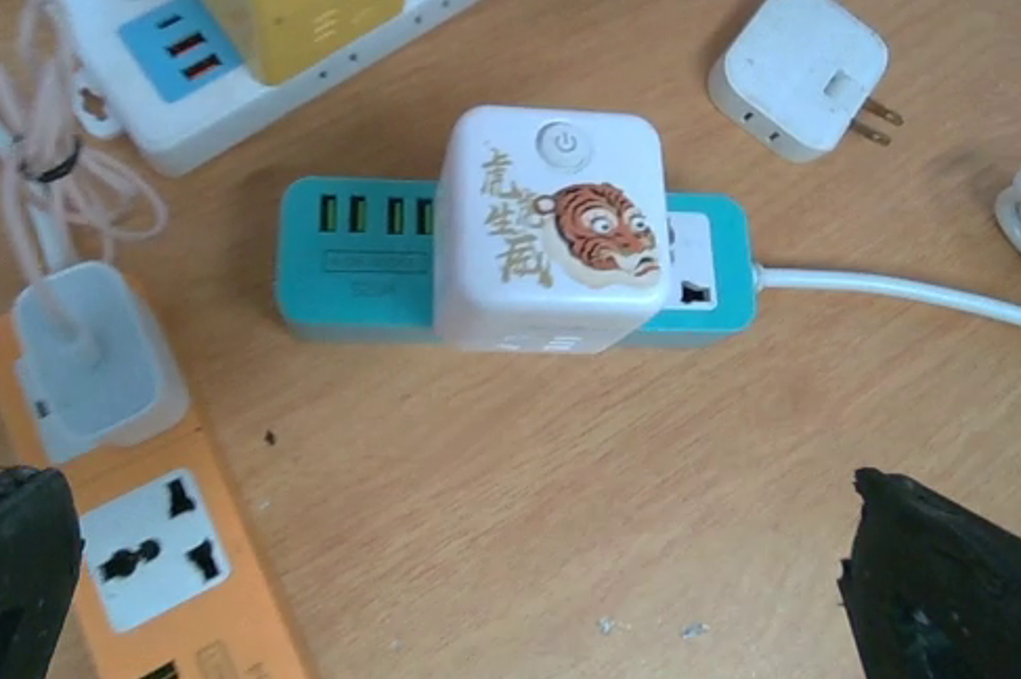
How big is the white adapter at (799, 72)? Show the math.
Real span ≈ 7.8 cm
Opposite edges: (742, 29), (889, 141)
Apparent span = √((889 − 742)² + (141 − 29)²) = 185 px
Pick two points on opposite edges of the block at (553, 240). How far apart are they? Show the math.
Real span ≈ 6.9 cm
Opposite edges: (553, 112), (553, 351)
Apparent span = 351 − 112 = 239 px
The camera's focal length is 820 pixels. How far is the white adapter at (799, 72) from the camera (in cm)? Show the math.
Distance from the camera = focal length × real span ÷ apparent span = 820 × 7.8 ÷ 185 = 34.6 cm
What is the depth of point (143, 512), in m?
0.231
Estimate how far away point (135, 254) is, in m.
0.283
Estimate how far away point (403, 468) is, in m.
0.274
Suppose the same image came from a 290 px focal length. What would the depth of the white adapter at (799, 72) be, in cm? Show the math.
Distance from the camera = focal length × real span ÷ apparent span = 290 × 7.8 ÷ 185 = 12.2 cm
